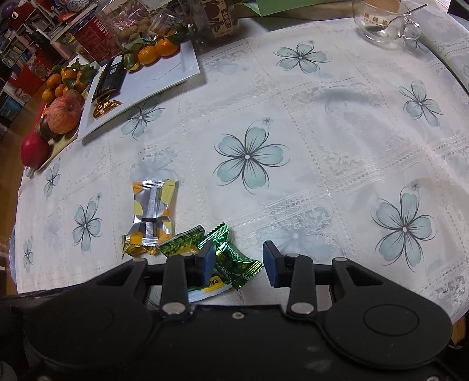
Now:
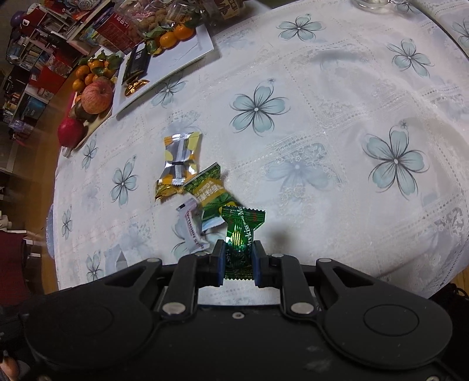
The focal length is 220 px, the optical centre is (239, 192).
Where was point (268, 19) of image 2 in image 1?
[265, 43]
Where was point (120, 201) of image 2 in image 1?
[82, 246]
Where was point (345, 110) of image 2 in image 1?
[354, 167]
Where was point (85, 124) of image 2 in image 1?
[50, 142]
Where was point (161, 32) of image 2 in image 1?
[141, 45]
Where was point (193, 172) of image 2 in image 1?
[168, 231]
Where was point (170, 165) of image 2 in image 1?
[139, 221]
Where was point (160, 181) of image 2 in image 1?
[127, 238]
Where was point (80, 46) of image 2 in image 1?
[62, 49]
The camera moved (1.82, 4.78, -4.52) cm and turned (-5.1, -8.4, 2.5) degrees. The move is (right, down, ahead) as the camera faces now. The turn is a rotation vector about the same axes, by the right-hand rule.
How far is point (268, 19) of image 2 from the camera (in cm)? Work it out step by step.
Same point in image 1: (265, 43)
Lens distortion: too large to triangulate
Estimated depth ≈ 30.3 cm
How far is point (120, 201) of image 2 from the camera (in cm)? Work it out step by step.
Same point in image 1: (82, 246)
Lens distortion: too large to triangulate
Estimated depth ≈ 33.1 cm
